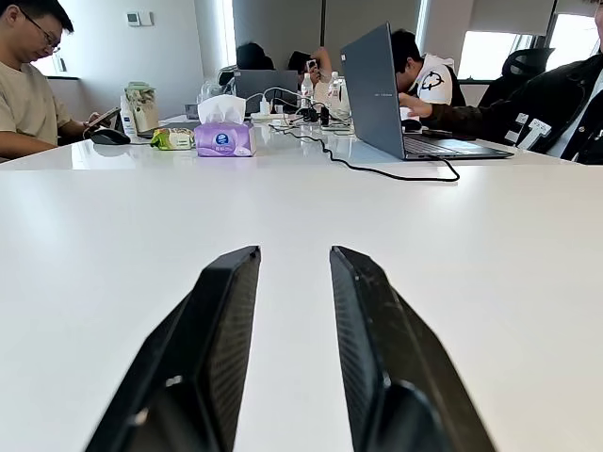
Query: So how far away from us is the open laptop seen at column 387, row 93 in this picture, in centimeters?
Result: 57.8 centimeters.
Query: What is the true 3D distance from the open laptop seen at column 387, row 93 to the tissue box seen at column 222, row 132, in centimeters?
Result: 34.8 centimeters.
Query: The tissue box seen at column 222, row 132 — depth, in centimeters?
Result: 60.1 centimeters.
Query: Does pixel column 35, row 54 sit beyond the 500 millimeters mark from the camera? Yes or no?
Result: Yes.
